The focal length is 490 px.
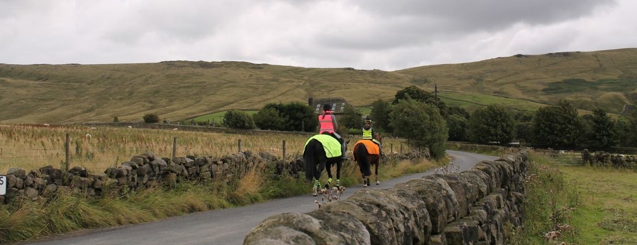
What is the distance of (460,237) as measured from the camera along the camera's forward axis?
512 centimetres

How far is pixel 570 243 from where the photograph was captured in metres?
8.74

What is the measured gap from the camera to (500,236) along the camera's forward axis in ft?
23.2

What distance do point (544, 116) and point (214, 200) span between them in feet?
252

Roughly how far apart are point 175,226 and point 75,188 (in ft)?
7.13

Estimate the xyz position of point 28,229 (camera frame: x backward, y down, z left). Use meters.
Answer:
(-8.22, 1.79, 4.85)

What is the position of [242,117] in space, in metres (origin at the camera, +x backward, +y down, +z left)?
(-68.56, -0.67, 10.67)

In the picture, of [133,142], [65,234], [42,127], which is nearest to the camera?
[65,234]

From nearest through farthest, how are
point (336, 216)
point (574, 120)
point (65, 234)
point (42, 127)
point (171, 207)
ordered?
point (336, 216) < point (65, 234) < point (171, 207) < point (42, 127) < point (574, 120)

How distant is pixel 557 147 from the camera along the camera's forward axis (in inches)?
2975

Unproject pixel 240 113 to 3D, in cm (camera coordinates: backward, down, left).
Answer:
(-7150, -136, 1138)

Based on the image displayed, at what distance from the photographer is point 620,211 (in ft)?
44.0

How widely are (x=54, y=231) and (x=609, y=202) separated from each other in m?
15.5

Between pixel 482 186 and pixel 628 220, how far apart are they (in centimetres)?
700

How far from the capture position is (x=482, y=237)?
607cm

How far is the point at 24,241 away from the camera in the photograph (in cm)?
803

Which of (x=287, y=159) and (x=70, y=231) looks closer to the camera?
(x=70, y=231)

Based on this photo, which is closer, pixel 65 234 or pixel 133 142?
pixel 65 234

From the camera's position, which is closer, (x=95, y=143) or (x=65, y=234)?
(x=65, y=234)

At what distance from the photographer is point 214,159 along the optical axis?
1325cm

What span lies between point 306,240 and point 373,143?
13.3 meters

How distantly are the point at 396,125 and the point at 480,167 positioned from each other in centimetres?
2815

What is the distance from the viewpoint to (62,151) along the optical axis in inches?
586
